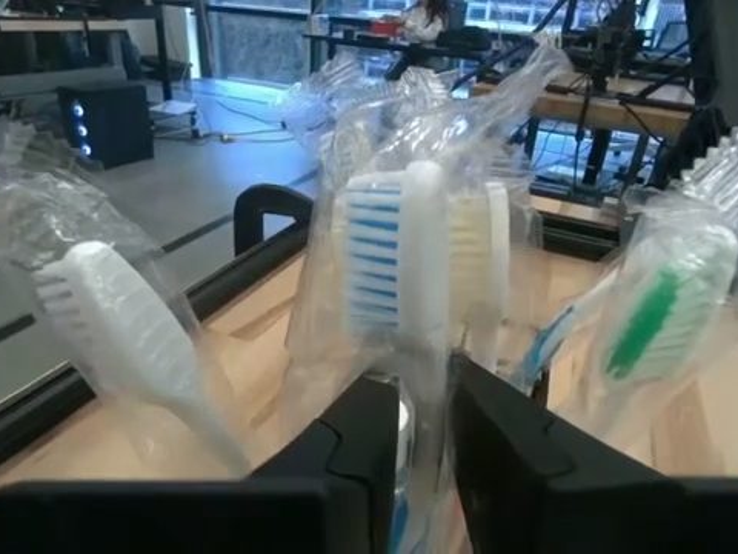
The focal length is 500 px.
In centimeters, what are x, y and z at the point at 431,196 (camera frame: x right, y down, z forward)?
(1.1, -1.4, 9.0)

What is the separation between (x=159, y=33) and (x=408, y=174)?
4.53 metres

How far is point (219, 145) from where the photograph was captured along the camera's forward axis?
3887 mm

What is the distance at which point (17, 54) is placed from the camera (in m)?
2.93

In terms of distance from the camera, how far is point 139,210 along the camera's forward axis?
270.5 cm

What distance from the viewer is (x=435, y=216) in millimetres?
90

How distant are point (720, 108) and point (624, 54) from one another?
1580 mm

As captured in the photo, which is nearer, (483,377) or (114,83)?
(483,377)

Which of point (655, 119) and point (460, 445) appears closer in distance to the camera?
point (460, 445)

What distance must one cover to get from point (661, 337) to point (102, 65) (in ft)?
13.37

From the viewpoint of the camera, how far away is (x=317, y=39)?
13.496 ft

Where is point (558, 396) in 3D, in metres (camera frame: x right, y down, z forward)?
(0.129, 0.081, 0.332)

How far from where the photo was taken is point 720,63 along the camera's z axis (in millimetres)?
454

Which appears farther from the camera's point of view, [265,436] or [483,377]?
[265,436]

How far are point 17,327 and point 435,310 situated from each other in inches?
80.88

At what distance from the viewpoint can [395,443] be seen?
0.08 m

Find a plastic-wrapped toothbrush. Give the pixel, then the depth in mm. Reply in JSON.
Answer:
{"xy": [420, 245], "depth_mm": 91}

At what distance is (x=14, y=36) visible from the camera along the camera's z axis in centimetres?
290.1
